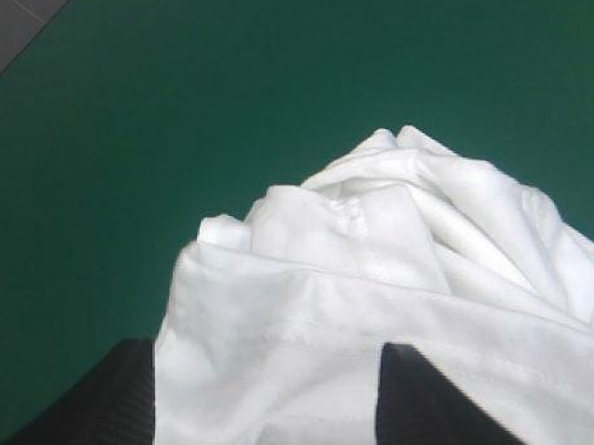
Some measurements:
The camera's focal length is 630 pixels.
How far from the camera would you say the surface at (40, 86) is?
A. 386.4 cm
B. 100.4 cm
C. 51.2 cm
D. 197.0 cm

C

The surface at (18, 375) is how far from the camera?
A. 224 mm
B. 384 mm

B

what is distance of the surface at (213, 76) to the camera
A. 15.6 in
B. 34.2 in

A

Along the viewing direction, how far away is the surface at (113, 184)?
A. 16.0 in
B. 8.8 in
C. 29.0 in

A

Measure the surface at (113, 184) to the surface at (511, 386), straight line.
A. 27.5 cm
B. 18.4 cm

A

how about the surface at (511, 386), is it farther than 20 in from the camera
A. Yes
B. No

B

